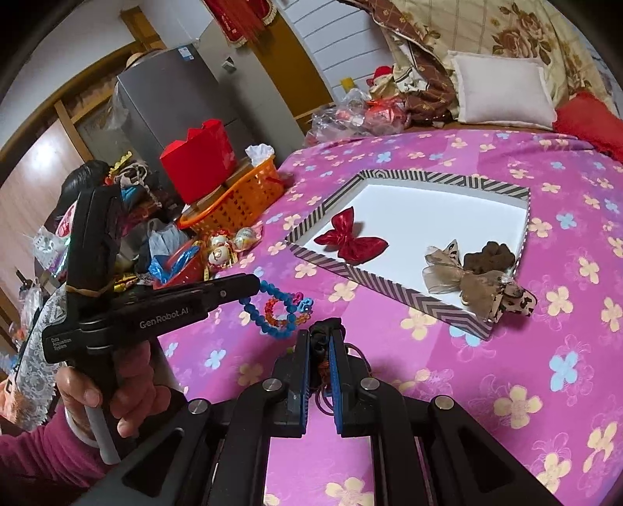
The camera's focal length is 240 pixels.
Which is more close to camera, the striped shallow box seen at 374,278 or the red bow seen at 351,238? Answer in JSON.
Answer:
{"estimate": "striped shallow box"}
So how far away from us is the brown scrunchie seen at 495,257 in this picture? Give it in centimetres. Answer in JSON.
Answer:
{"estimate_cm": 20.0}
Can you tell me whether the spot at pixel 160,198 or the beige bow seen at 463,280 is closer to the camera? Answer in JSON.
Answer:
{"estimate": "beige bow seen at 463,280"}
Compute the norm of the vector from the orange basket seen at 241,195 to the beige bow seen at 463,280. Give it in centimetres. Answer in JSON.
Answer:
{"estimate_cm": 54.5}
is the orange basket seen at 241,195 further away than 39 cm from cam
Answer in JSON.
Answer:
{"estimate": true}
